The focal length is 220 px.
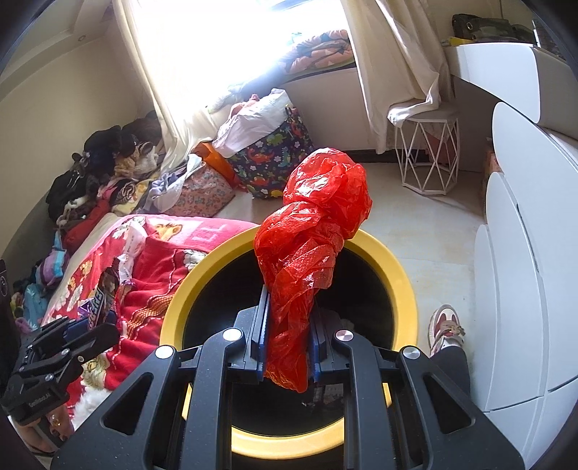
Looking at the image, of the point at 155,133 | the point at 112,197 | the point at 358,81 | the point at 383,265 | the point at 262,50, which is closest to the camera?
the point at 383,265

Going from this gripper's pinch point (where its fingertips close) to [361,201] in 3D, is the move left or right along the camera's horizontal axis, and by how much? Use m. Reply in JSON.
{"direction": "right", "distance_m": 0.040}

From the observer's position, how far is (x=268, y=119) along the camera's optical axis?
3.340 ft

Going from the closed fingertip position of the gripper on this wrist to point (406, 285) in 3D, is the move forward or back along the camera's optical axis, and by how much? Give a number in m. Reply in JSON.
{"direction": "forward", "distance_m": 0.048}

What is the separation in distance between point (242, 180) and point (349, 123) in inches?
29.93

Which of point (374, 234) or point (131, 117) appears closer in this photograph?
point (374, 234)

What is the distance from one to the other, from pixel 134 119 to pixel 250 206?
6.636ft

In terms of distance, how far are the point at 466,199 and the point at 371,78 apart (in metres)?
0.76

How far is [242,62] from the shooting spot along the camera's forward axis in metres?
1.33

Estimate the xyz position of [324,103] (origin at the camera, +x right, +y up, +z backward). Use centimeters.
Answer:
(22.6, 81.6, -116.6)

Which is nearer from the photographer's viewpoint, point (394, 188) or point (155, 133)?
point (394, 188)

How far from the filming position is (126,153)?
1348mm

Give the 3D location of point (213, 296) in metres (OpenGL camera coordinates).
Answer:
(-0.099, -0.078, -0.279)

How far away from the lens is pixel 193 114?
4.940ft

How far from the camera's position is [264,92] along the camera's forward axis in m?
1.20

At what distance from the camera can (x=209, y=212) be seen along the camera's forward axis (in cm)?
150.8

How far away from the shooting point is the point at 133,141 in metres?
1.38

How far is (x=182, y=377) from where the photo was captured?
0.204 ft

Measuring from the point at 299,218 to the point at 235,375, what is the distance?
7.7 centimetres

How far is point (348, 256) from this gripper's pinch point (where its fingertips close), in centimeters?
14.8

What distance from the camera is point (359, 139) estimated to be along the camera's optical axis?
1251 mm

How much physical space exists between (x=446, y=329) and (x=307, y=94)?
4.493 feet

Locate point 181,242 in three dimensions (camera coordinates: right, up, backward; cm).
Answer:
(-21.2, -0.9, -40.8)

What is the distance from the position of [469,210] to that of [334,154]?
1055 mm

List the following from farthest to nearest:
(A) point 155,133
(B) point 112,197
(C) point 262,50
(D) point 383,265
(A) point 155,133 > (B) point 112,197 > (C) point 262,50 > (D) point 383,265

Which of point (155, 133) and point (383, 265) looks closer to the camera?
point (383, 265)

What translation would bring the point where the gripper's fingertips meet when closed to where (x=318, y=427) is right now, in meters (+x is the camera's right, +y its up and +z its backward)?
(0.025, -0.126, -0.008)
